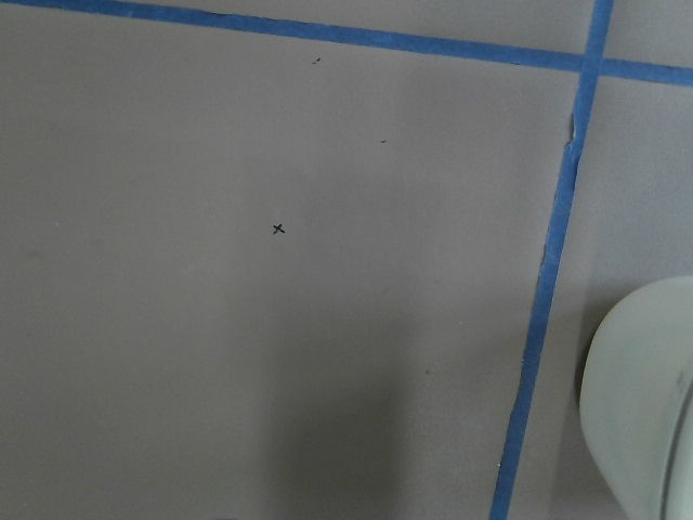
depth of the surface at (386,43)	30.3 cm
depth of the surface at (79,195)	33.7 cm
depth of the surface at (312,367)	32.0 cm
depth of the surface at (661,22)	28.1 cm
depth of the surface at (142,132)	32.8 cm
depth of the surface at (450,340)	30.7 cm
